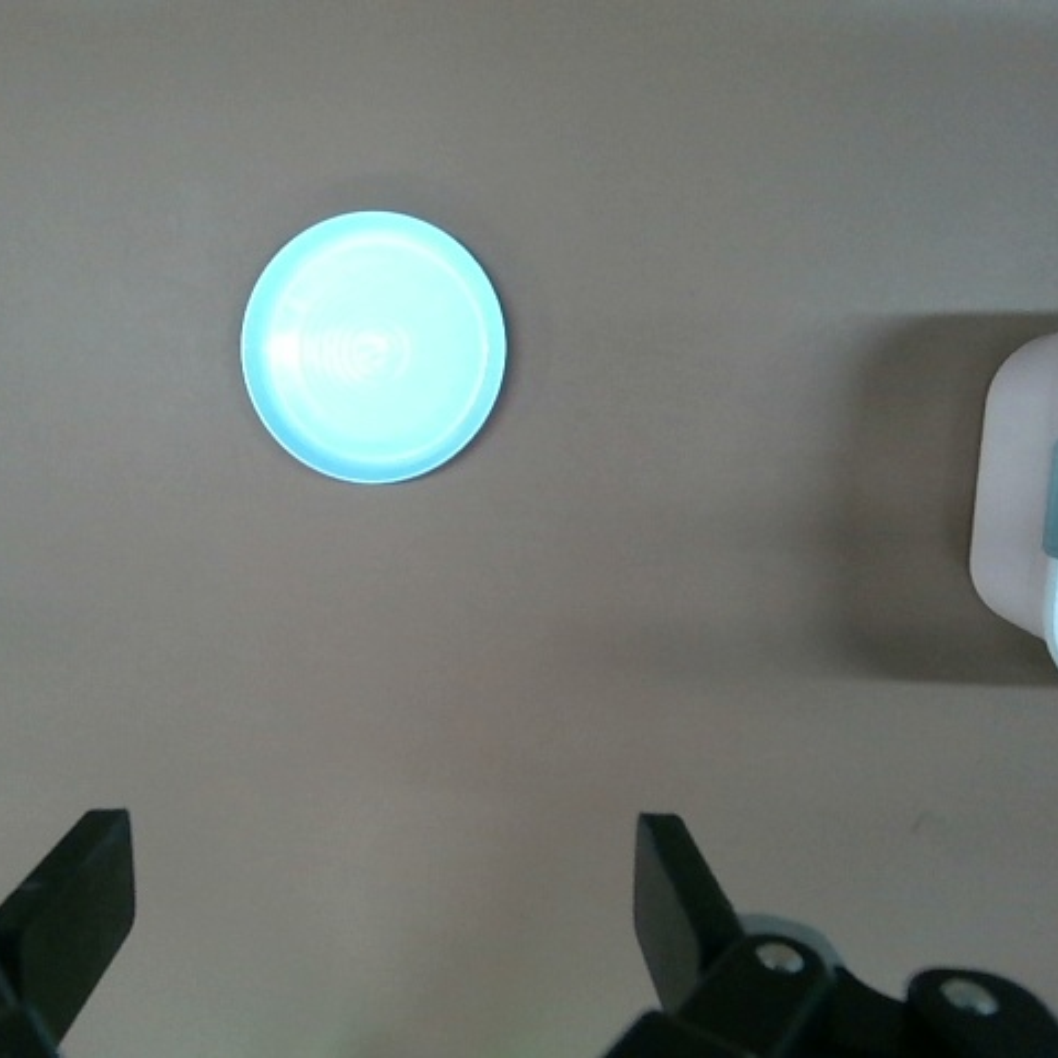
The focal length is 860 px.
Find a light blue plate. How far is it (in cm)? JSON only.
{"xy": [373, 320], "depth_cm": 59.9}
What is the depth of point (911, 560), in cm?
59.9
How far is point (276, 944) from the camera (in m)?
0.68
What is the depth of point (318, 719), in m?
0.65
